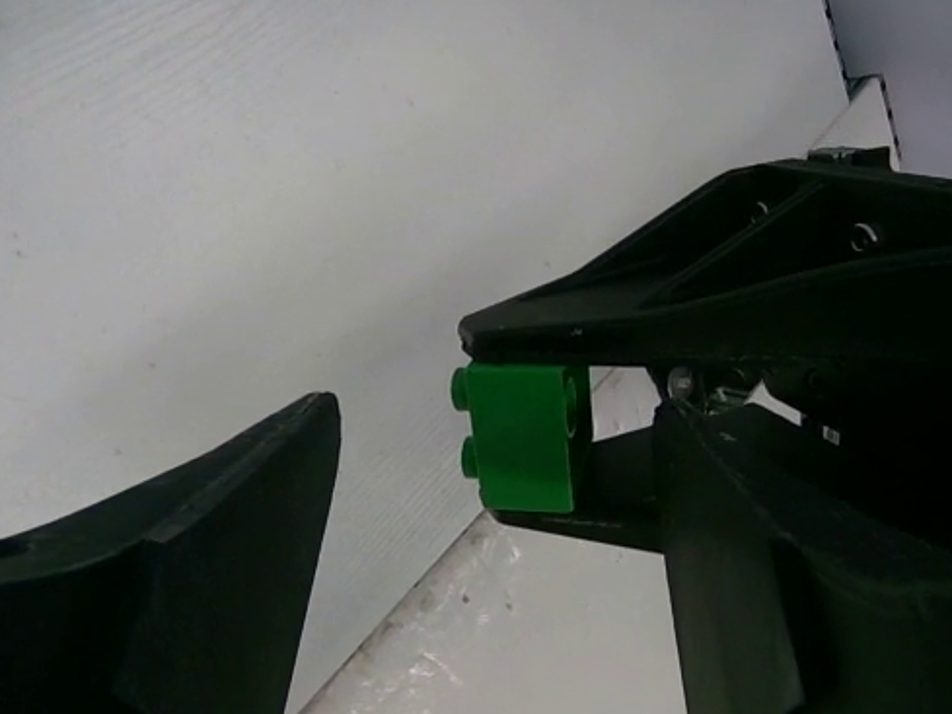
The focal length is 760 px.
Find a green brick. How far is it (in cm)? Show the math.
Location: (528, 450)
Edges: (472, 437), (591, 440)
Span in pixels = sqrt((591 - 472)^2 + (440 - 437)^2) = 119 px
Actual span ≈ 2.4 cm
Depth = focal length * actual span / span in pixels = 760 * 2.4 / 119 = 15.3 cm
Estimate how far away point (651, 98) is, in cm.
51.1
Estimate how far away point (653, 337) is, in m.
0.136
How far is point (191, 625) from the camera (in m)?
0.085
